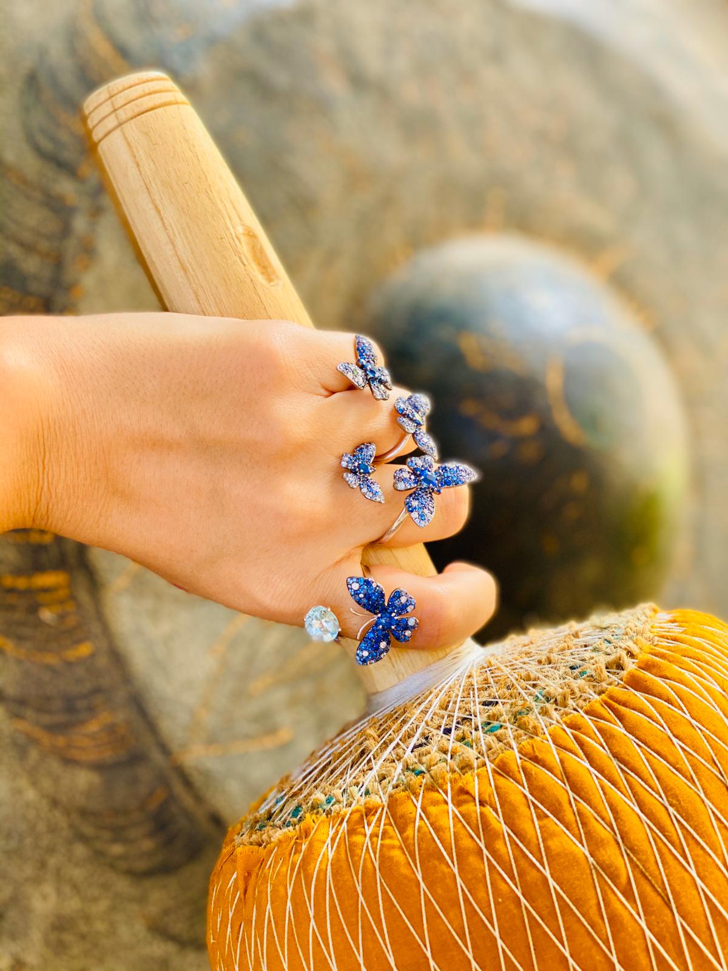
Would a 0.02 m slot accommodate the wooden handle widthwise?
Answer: No
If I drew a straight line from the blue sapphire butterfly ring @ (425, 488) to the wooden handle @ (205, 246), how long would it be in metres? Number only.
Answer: 0.087
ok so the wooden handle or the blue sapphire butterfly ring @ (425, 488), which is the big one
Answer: wooden handle
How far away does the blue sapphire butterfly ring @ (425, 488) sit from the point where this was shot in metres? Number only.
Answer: 0.282
